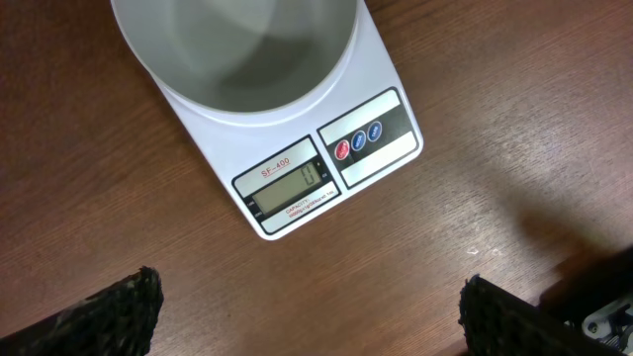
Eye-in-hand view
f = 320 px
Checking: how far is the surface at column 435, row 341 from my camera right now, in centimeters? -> approx. 32.1 centimeters
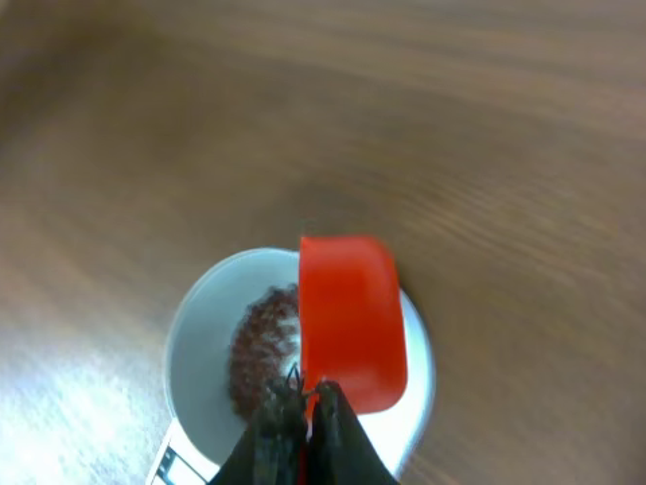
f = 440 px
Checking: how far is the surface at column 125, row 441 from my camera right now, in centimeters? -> approx. 35.4 centimeters
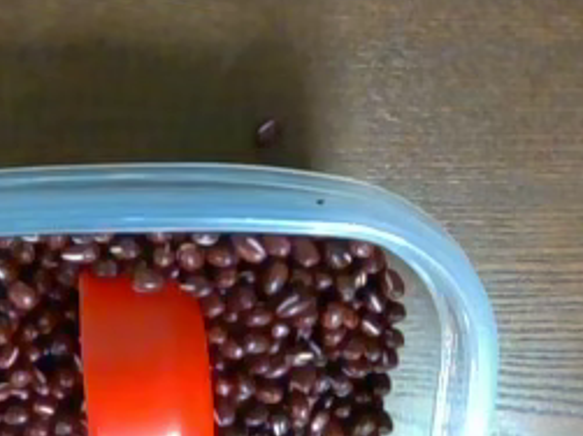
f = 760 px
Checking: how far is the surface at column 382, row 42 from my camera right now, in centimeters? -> approx. 21.9 centimeters
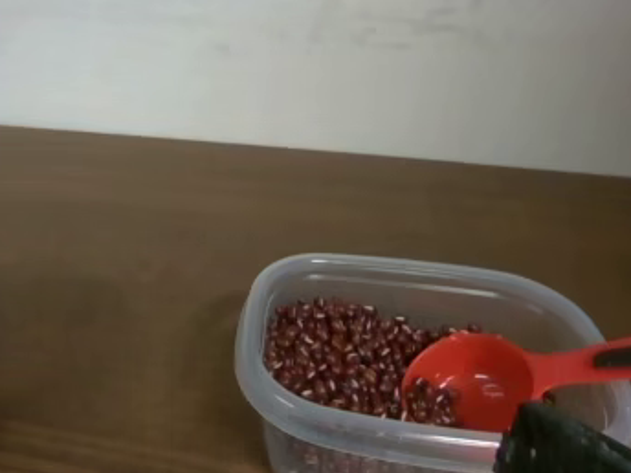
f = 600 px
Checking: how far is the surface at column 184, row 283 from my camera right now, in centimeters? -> approx. 40.9 centimeters
